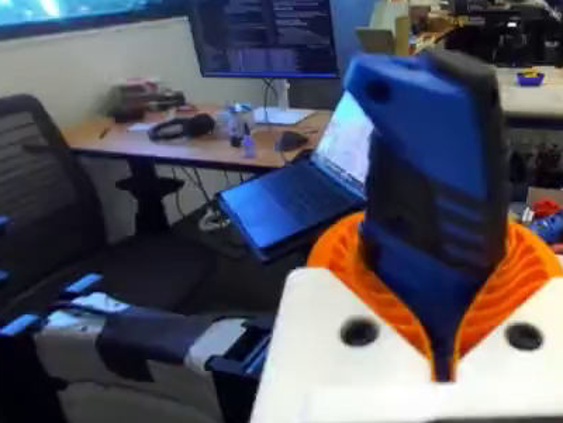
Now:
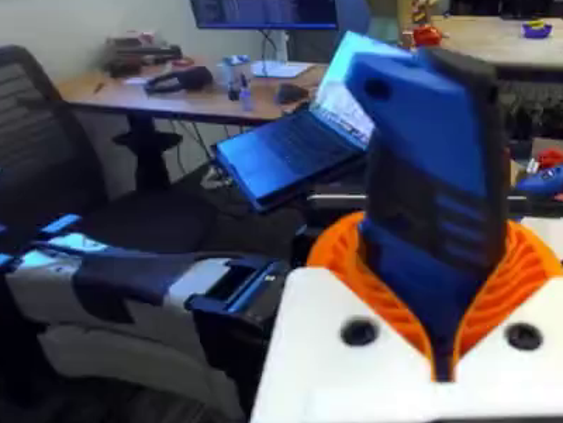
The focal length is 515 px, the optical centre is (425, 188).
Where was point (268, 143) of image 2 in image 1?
[270, 191]
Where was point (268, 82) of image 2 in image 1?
[269, 129]
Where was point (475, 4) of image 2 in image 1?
[469, 52]
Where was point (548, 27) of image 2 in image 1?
[540, 75]
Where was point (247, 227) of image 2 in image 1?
[243, 270]
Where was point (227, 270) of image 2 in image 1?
[243, 331]
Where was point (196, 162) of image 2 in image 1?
[195, 206]
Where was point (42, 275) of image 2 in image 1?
[69, 335]
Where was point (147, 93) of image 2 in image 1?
[150, 139]
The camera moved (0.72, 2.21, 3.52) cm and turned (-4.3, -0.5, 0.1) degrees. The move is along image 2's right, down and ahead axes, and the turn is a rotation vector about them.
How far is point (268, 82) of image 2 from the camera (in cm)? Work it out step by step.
Match in image 1: (269, 129)
Lens distortion: small
Without the rotation = (269, 129) rotated by (4.3, 0.5, -0.1) degrees = (272, 90)
Disparity in y = 90 - 82 = 8 px, too small to triangulate
Depth ≈ 189.1 cm
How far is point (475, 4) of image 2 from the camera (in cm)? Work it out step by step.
Match in image 1: (469, 52)
Lens distortion: small
Without the rotation = (469, 52) rotated by (4.3, 0.5, -0.1) degrees = (474, 10)
Disparity in y = 10 - 4 = 6 px, too small to triangulate
Depth ≈ 462.6 cm
